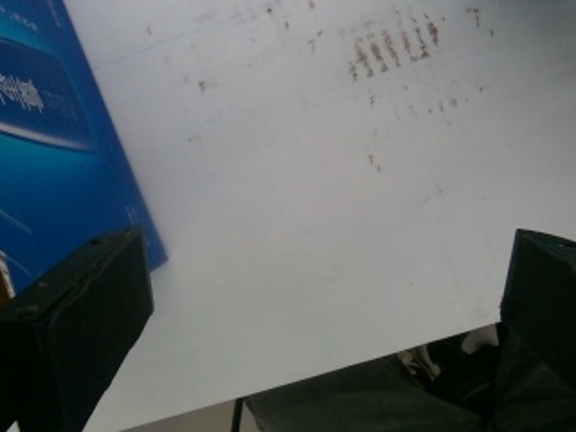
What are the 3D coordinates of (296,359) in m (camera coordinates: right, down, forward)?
(0.007, 0.123, 0.335)

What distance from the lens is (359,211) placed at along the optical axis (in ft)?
1.038

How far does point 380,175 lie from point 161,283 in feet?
0.665

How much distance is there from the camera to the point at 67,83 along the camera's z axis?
26.0 centimetres

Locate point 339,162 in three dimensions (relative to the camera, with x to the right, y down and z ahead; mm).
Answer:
(41, -42, 311)

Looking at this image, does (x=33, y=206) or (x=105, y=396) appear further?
(x=105, y=396)

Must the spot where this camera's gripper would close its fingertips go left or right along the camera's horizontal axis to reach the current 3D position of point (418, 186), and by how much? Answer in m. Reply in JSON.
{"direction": "right", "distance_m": 0.095}

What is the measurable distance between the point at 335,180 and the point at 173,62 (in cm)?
15.7

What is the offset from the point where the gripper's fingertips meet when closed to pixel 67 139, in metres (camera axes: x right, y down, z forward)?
(-0.144, -0.055, 0.124)

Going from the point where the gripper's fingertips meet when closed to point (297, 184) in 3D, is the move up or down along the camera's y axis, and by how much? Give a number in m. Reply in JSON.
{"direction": "up", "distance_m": 0.033}

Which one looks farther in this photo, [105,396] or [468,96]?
[105,396]

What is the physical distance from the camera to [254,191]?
316 millimetres

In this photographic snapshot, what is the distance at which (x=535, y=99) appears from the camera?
30.0 cm

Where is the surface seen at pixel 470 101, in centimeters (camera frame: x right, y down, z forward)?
(14.2, -8.9, 30.2)

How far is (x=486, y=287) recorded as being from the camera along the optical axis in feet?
1.056

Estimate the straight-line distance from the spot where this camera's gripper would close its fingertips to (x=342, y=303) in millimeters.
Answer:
227

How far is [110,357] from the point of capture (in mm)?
80

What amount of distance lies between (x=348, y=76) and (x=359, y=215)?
0.109 meters

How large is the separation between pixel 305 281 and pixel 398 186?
4.28 inches

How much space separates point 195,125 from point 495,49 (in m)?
0.239

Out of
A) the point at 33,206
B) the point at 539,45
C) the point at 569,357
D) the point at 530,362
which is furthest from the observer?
the point at 530,362

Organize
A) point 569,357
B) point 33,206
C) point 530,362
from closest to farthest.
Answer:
point 569,357 < point 33,206 < point 530,362

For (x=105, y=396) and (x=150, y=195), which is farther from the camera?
(x=105, y=396)

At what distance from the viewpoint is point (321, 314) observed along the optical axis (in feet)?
1.080

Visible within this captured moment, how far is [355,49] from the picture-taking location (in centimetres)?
29.9

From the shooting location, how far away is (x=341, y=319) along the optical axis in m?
0.329

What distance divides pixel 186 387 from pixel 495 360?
0.450 meters
